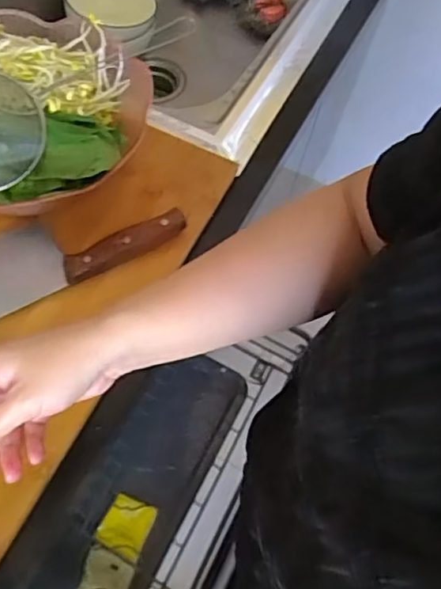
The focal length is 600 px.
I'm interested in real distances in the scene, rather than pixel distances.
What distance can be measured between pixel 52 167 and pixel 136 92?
0.418 feet

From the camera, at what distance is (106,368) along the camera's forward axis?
382 millimetres

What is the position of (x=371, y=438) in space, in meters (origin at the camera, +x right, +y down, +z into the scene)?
(0.059, 0.056, 0.247)

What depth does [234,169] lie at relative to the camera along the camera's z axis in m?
0.64

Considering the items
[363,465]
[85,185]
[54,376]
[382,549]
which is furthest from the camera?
[85,185]

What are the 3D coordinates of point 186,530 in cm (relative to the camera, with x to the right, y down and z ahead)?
(-4.3, 28.0, 74.2)

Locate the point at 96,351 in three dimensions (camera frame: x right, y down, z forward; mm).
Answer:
(-78, 35, 370)

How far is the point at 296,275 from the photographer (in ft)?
1.32

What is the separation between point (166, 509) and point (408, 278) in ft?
1.98

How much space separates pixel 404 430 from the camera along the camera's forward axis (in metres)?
0.24

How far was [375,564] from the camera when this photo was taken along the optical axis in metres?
0.22

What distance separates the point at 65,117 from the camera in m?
0.55

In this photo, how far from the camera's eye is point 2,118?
1.720 feet

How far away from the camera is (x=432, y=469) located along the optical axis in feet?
0.73

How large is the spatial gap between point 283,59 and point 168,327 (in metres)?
0.49

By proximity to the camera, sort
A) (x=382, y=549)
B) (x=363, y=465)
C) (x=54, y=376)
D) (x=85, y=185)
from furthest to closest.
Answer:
1. (x=85, y=185)
2. (x=54, y=376)
3. (x=363, y=465)
4. (x=382, y=549)

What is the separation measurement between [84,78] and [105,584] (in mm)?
581

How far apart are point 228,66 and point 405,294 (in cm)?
92.1

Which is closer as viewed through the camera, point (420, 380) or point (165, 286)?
point (420, 380)

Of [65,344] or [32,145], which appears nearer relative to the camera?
[65,344]

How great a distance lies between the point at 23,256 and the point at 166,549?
40.4 cm

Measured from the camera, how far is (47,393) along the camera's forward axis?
1.196 feet
